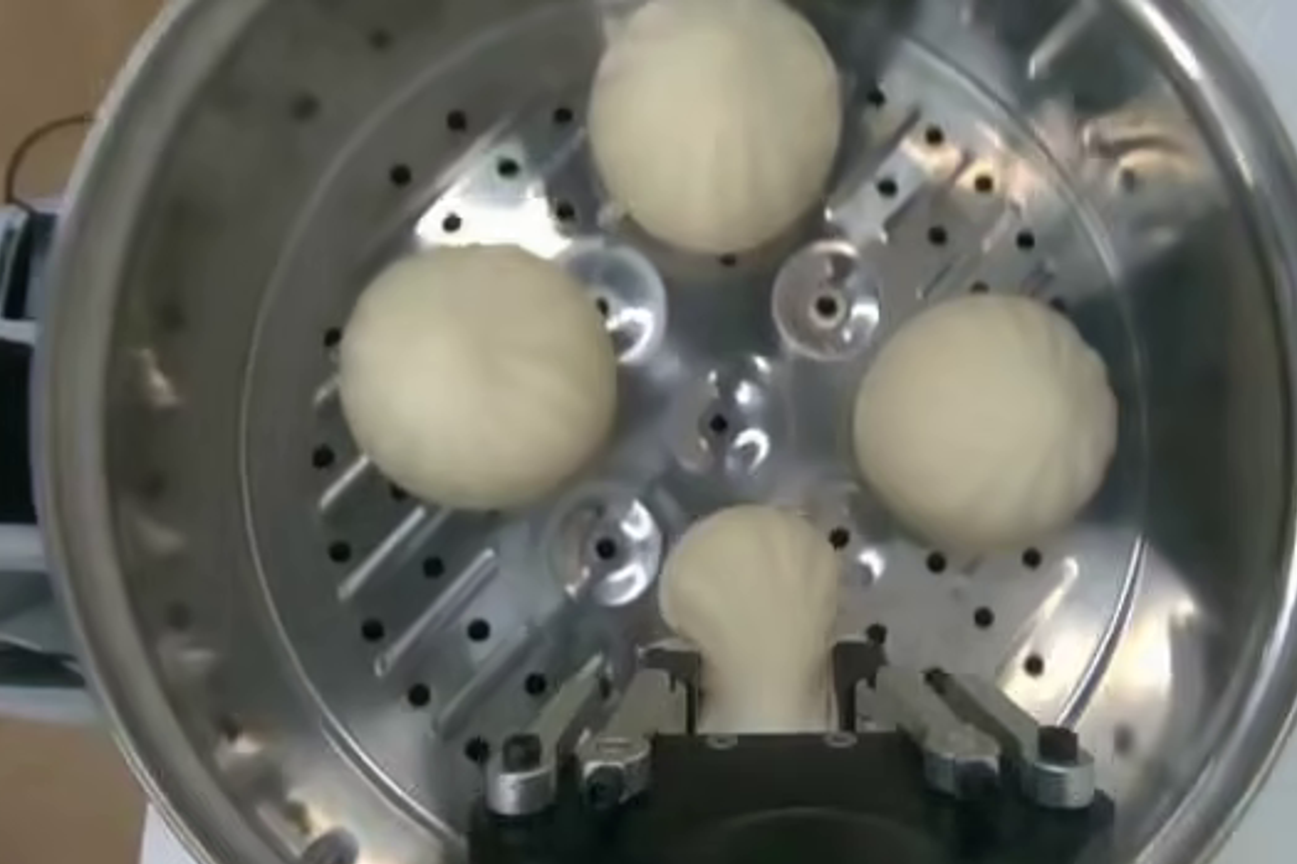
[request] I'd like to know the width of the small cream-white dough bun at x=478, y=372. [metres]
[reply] 0.068 m
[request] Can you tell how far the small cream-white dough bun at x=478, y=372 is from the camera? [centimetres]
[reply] 19.5 cm
